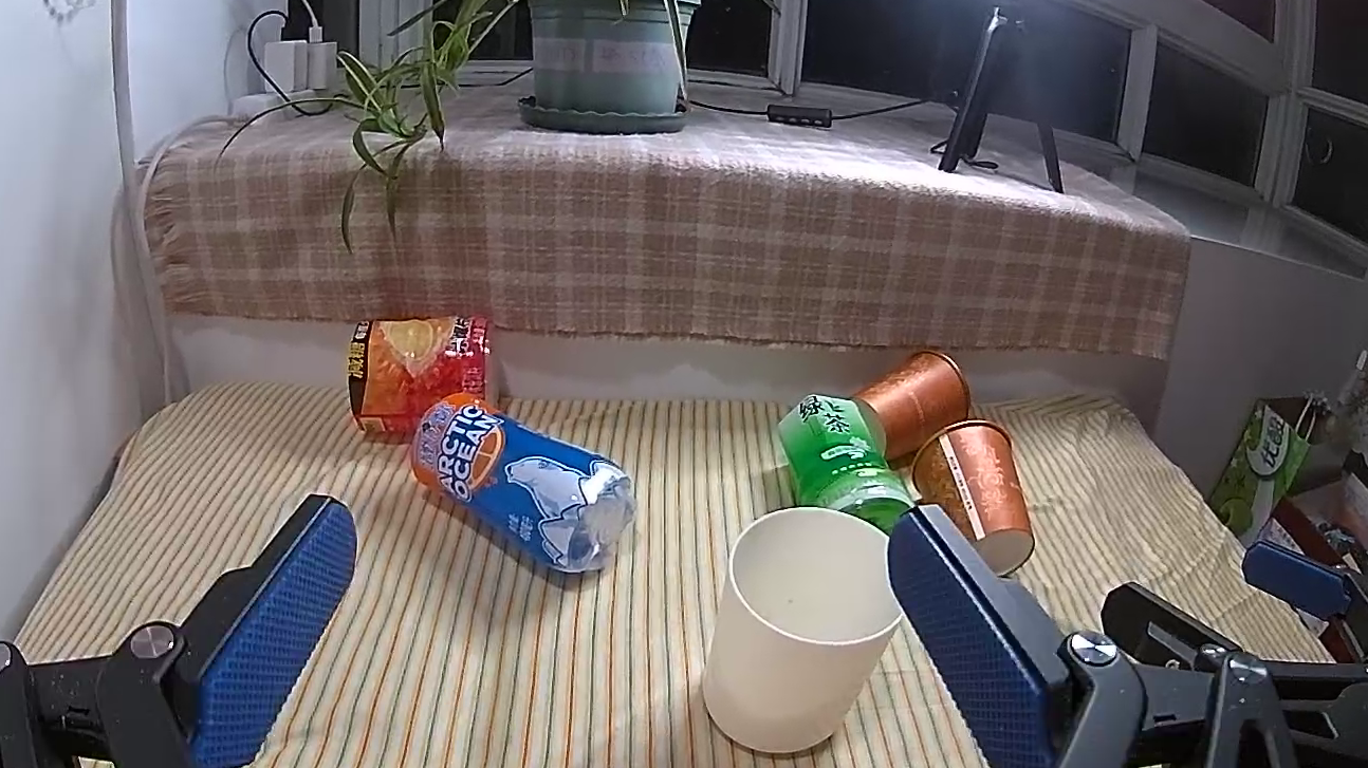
**In pixel coordinates where y counts downward from the top row, which of the blue Arctic Ocean bottle at (524, 488) or the plant has the larger y value?
A: the plant
B: the blue Arctic Ocean bottle**
B

**Does the blue Arctic Ocean bottle at (524, 488) fail to be farther from the camera than the plant?
A: no
B: yes**
B

**If the plant were moved to exactly where the blue Arctic Ocean bottle at (524, 488) is, would it look smaller in the photo?
A: yes
B: no**
B

**Going from the top of the image toward the bottom, which do you get to later: the blue Arctic Ocean bottle at (524, 488) or the plant?
A: the blue Arctic Ocean bottle
B: the plant**
A

